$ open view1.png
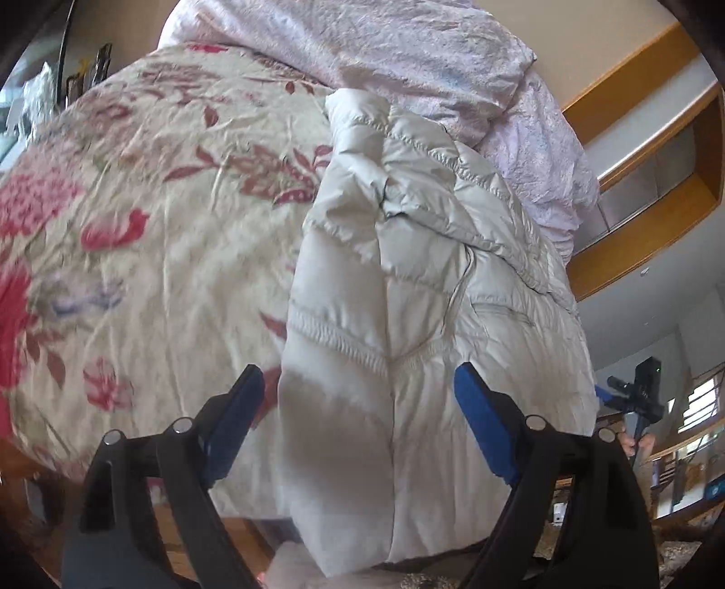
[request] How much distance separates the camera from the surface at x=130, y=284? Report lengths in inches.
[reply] 4.3 in
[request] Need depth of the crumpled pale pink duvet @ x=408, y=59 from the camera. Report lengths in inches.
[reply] 13.2 in
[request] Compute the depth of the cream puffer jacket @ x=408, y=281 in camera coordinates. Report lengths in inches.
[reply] 7.7 in
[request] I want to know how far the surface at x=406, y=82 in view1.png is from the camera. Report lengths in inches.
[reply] 13.8 in
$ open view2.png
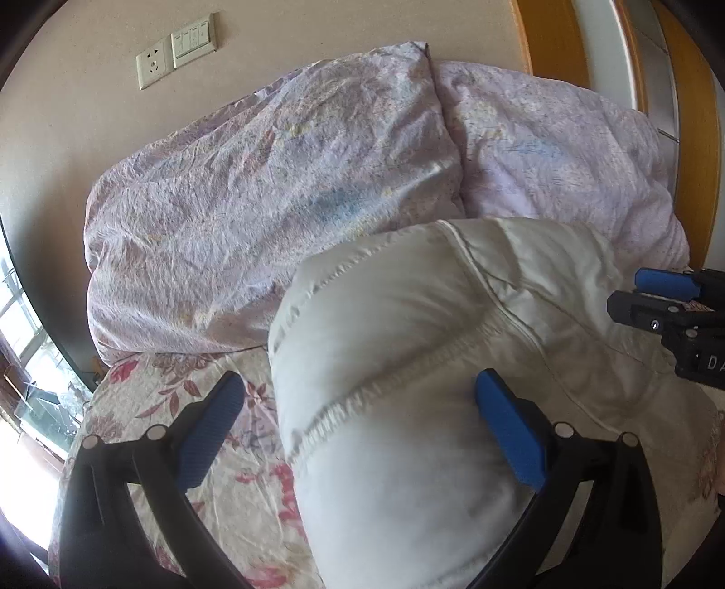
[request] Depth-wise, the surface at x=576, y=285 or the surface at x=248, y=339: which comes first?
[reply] The surface at x=576, y=285
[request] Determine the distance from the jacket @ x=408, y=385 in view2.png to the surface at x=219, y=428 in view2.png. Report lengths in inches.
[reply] 3.1 in
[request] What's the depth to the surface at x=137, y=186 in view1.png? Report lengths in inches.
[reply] 5.0 in
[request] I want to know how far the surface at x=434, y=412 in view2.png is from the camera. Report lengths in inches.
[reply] 4.0 in
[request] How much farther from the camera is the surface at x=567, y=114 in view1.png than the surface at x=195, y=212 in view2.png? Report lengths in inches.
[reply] 7.6 in
